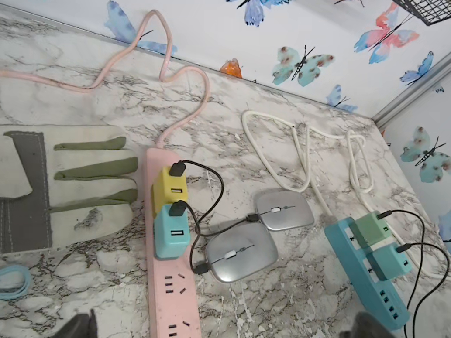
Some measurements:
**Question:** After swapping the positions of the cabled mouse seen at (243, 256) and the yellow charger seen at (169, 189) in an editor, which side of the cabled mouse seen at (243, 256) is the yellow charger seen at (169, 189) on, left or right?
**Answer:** right

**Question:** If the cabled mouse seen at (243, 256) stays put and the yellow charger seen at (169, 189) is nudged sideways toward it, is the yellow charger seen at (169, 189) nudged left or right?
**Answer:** right

